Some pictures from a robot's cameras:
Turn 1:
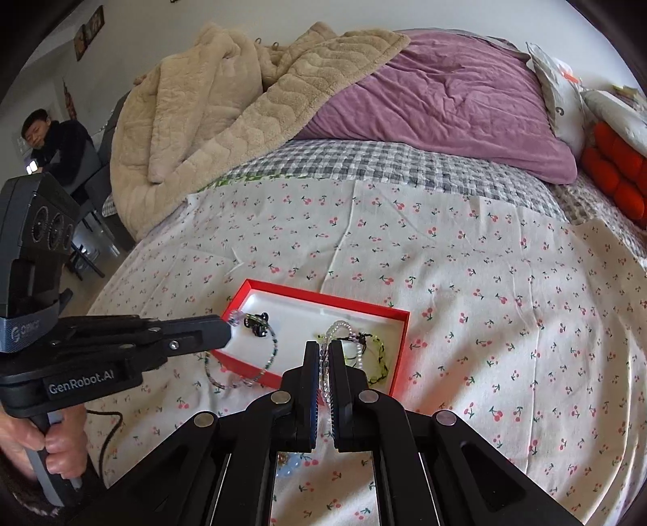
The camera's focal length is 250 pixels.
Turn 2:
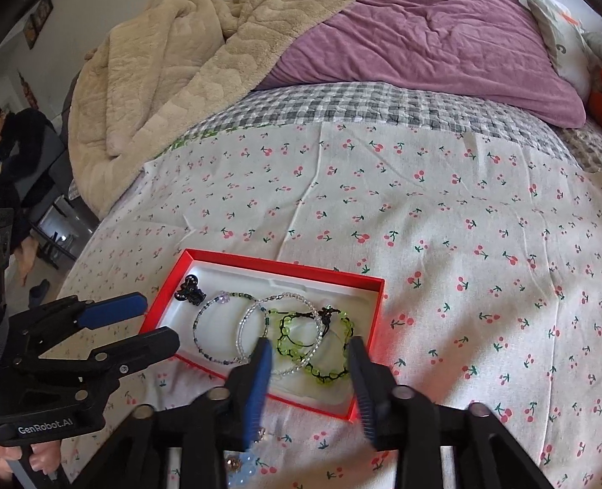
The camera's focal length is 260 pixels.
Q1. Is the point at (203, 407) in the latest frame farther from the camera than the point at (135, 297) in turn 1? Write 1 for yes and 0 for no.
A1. 0

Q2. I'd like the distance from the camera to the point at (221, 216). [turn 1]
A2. 45.3 cm.

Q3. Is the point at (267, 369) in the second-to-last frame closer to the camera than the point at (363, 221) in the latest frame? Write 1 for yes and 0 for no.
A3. 1

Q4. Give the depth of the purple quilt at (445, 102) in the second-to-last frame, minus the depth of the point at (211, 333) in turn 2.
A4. 25.0 cm.

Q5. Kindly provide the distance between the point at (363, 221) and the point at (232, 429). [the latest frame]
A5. 22.9 cm.

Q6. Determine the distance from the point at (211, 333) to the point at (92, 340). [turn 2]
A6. 22.5 cm.

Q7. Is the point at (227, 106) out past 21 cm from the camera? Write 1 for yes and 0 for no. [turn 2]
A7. 1

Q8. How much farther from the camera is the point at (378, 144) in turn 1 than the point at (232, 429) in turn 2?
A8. 43.1 cm.

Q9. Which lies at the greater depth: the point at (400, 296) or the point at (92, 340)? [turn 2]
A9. The point at (92, 340).

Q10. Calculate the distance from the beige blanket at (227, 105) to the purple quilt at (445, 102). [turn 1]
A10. 67.9 cm.

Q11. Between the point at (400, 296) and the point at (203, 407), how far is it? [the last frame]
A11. 18.3 cm.

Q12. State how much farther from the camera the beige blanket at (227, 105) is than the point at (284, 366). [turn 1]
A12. 41.7 cm.

